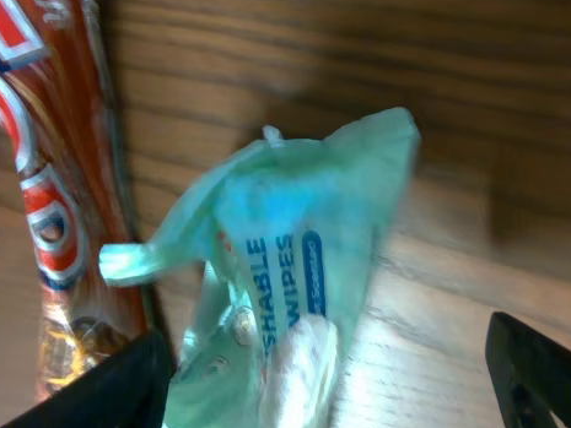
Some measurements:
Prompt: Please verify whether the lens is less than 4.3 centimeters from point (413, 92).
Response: No.

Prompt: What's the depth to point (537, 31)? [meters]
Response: 0.093 meters.

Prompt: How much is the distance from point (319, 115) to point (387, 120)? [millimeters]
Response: 20 millimeters.

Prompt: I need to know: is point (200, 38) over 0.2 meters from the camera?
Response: No.

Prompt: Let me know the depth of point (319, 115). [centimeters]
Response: 11.3 centimeters.

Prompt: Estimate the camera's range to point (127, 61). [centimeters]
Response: 12.6 centimeters.

